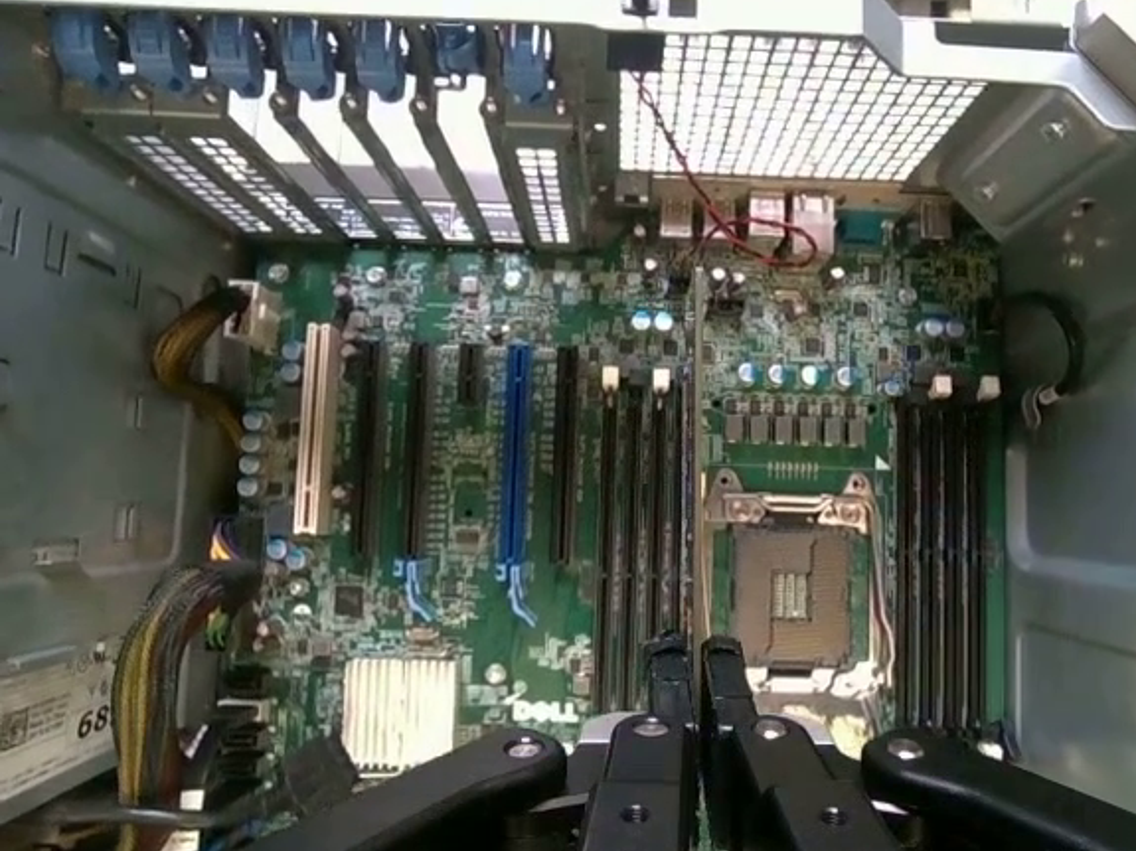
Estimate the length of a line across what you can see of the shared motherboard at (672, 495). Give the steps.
Physical size ≈ 31.3 cm
Edge pixels: (223, 519), (995, 478)
Apparent size = √((995 − 223)² + (519 − 478)²) = 773 px
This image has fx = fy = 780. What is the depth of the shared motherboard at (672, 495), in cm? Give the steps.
Depth = focal length × physical size ÷ apparent size = 780 × 31.3 ÷ 773 = 31.6 cm
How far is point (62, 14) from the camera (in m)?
0.20
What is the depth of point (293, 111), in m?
0.23
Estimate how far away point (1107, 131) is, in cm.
20.7
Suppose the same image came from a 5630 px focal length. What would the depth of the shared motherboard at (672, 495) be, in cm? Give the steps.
Depth = focal length × physical size ÷ apparent size = 5630 × 31.3 ÷ 773 = 228.0 cm
